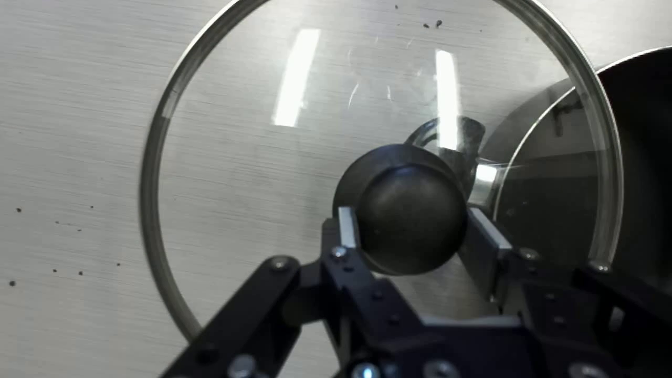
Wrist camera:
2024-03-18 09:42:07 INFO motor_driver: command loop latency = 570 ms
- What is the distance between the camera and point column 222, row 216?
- It's 15.2 in away.
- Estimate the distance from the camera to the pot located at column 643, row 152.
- Approximately 13.7 in.
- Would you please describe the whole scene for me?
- A black gripper is at a round, clear glass lid with a metal rim and a dark knob, seen from above. A dark pot or pan is partly visible on the right, beneath the edge of the lid. The surface below is light grey with a brushed look and has a few small dark specks on it.
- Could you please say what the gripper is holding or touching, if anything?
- The gripper's fingers are around the dark, round knob of a glass lid.
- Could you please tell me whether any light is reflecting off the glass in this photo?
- Yes, bright streaks of light are reflecting off the glass.
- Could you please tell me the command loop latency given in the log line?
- 570 ms
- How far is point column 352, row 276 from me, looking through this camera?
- About 4.3 in.
